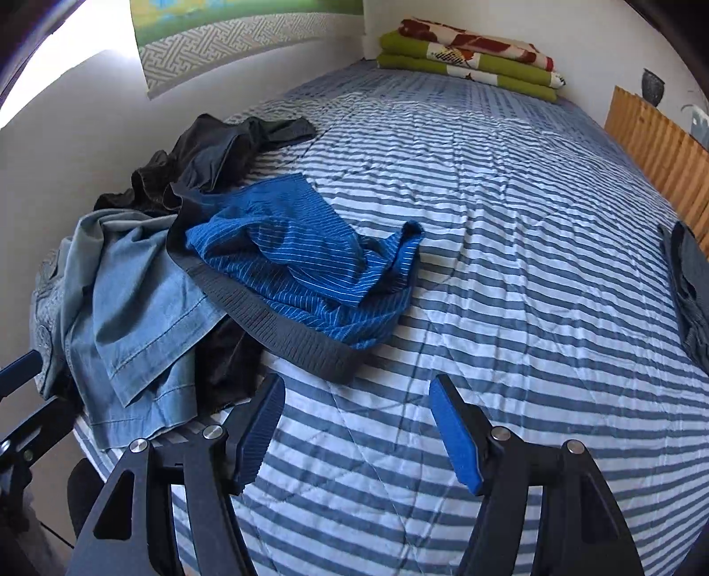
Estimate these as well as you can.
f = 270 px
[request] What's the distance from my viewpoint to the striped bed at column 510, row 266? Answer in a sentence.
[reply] The camera is 25 cm from the striped bed at column 510, row 266.
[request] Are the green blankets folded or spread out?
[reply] Folded and stacked
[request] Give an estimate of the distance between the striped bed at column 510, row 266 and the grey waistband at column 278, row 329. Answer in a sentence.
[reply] I get 24 cm.
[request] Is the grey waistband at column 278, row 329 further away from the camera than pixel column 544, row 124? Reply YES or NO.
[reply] NO.
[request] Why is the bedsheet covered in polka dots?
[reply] It isn't; it has stripes
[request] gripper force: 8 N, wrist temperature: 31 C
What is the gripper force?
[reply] 8 N
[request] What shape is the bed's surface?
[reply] Roughly rectangular
